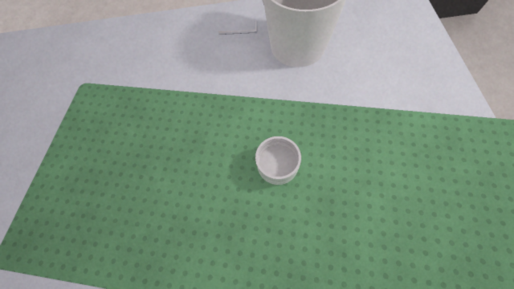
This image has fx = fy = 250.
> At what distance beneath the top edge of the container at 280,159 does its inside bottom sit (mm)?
~21 millimetres.
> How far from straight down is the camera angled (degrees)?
~23°.
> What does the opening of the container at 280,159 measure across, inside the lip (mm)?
~45 millimetres.
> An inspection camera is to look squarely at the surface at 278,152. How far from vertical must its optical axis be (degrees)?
~0°.
